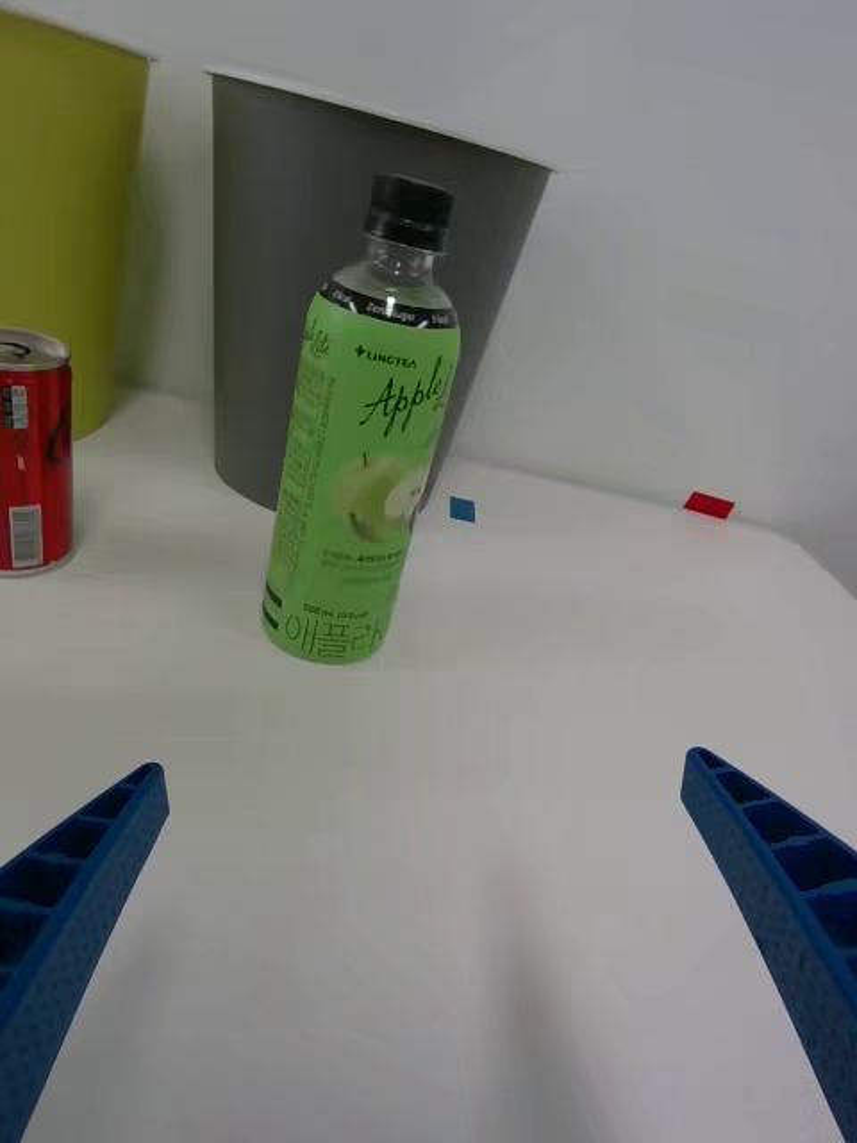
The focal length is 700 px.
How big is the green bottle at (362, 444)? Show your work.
True span: about 20.5 cm
Edge pixels: (323, 661), (410, 182)
Span in the image = sqrt((410 - 323)^2 + (661 - 182)^2) = 487 px
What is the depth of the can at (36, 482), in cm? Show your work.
True span: about 11.0 cm
Edge pixels: (36, 334), (36, 570)
Span in the image = 570 - 334 = 236 px
Depth = focal length * true span / span in the image = 700 * 11.0 / 236 = 32.6 cm
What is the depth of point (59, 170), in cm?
36.7
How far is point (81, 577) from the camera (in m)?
0.346
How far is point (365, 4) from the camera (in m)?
0.437
